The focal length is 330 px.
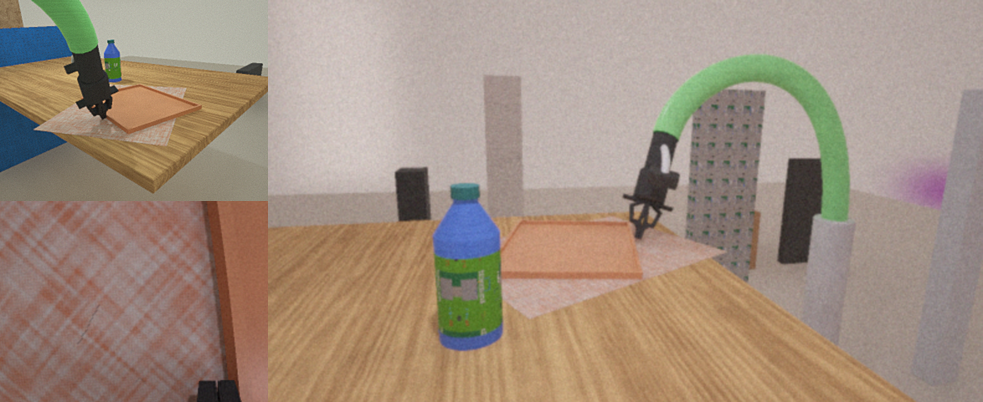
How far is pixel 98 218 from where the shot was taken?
122 mm

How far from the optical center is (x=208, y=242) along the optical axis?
12.5cm

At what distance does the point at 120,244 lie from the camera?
0.123 metres

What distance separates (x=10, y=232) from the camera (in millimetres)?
119

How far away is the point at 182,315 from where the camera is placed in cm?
12.6

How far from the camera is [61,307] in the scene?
12.3cm

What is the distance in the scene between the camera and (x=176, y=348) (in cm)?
12.7
